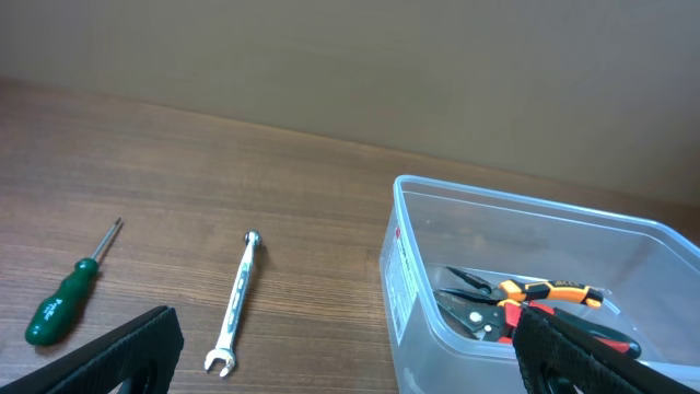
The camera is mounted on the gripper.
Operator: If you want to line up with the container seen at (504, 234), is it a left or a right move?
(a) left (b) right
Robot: b
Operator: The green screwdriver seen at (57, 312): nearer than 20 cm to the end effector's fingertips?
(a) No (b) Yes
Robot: a
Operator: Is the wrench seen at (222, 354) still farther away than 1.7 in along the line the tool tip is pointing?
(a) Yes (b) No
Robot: a
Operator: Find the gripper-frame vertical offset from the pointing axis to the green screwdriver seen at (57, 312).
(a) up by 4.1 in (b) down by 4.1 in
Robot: b
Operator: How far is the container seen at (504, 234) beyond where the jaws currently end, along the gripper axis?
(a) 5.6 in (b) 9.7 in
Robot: b
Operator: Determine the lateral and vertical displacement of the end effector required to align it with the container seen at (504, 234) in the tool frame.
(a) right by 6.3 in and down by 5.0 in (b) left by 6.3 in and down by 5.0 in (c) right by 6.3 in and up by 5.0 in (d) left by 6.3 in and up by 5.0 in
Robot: a
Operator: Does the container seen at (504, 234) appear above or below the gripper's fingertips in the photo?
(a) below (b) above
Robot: b
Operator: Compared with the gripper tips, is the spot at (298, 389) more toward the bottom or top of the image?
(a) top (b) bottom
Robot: b
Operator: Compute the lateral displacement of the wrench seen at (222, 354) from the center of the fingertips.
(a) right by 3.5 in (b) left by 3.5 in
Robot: b
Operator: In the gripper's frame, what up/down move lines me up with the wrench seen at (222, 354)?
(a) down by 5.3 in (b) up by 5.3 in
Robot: a
